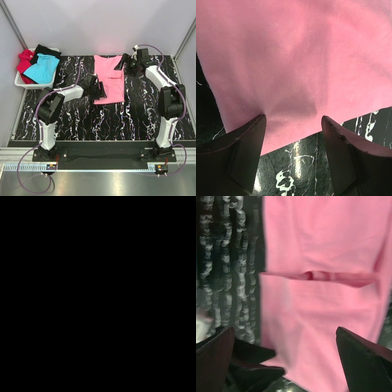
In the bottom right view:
Are my finger tips less than 30 centimeters off from the pink t-shirt at 330,310? Yes or no?
Answer: yes
